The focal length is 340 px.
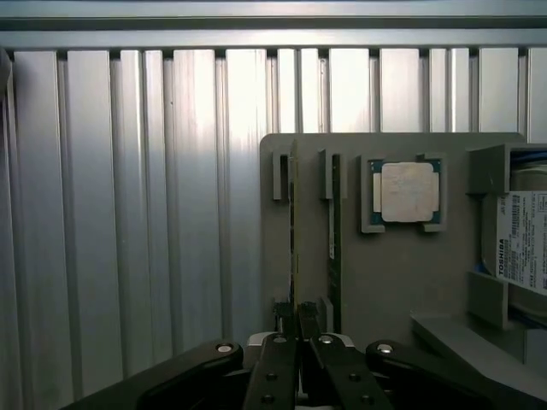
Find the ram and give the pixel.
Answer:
(293,239)

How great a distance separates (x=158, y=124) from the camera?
25.8cm

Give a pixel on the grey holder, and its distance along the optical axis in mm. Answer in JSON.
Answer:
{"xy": [401, 282], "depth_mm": 259}

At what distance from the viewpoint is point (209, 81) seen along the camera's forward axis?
0.848 feet

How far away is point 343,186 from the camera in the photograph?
0.227 metres

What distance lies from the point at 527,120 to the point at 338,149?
0.155 metres

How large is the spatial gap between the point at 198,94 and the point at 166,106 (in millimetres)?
27

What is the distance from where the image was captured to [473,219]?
25.8cm

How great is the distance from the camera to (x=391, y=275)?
25.8cm

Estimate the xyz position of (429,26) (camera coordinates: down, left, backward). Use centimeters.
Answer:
(-14.5, -12.4, -26.3)

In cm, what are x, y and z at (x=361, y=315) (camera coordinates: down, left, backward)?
(8.2, -6.8, -25.9)

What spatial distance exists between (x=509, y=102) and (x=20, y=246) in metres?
0.399

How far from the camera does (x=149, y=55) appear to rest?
10.06 inches

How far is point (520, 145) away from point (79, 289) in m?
0.332

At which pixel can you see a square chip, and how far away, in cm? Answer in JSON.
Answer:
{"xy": [408, 192], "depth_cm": 24.1}

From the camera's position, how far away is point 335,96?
26.1 centimetres

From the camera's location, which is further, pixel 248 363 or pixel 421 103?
pixel 421 103

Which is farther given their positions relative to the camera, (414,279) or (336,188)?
(414,279)

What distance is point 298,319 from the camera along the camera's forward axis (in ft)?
0.442
